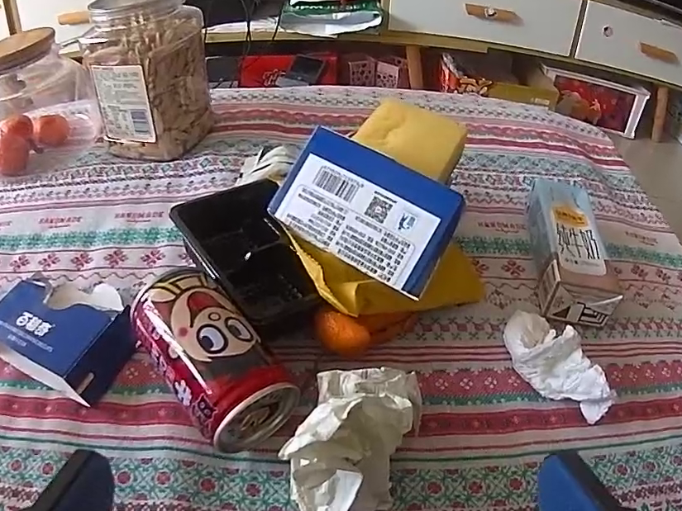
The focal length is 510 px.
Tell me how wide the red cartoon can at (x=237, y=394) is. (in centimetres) 4.7 cm.
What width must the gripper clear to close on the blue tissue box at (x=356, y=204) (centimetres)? 5.7 cm.
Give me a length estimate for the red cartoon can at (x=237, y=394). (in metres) 0.096 m.
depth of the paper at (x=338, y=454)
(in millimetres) 183 mm.
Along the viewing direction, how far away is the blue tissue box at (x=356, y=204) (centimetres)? 25.2 cm.
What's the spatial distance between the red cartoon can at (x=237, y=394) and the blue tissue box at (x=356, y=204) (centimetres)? 11.1 cm.
